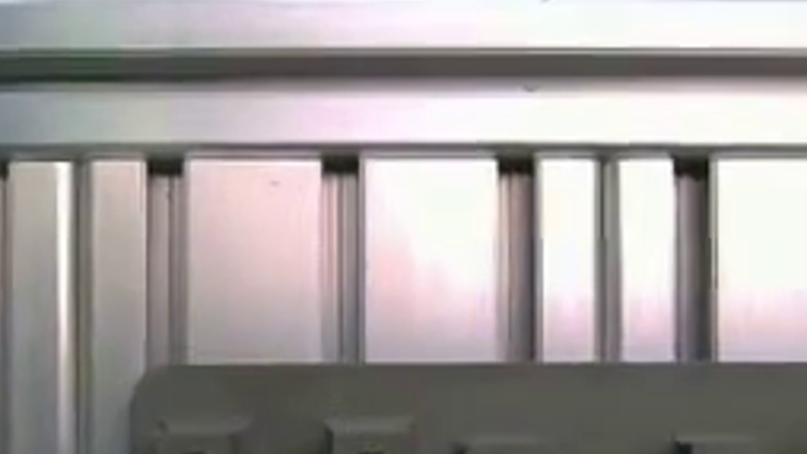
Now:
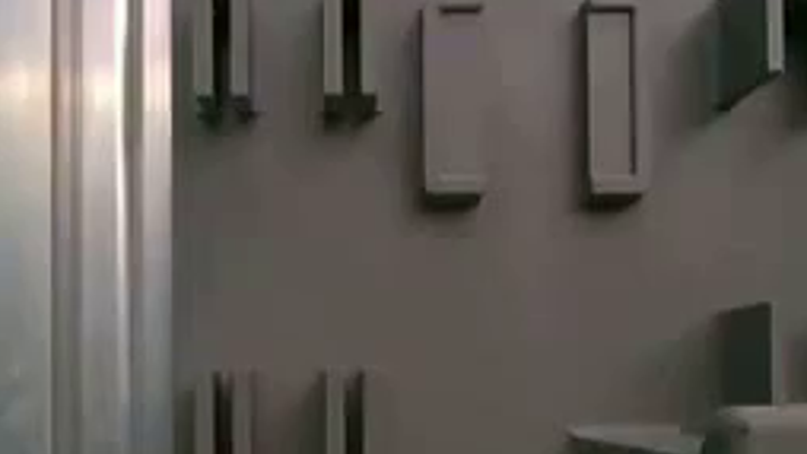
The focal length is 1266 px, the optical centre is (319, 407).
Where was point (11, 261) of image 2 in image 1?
out of view
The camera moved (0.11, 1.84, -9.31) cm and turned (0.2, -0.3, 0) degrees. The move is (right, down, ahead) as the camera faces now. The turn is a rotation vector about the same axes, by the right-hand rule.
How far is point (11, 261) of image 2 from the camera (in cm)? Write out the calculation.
Match in image 1: out of view, so can't triangulate
Depth by eye: about 37.4 cm
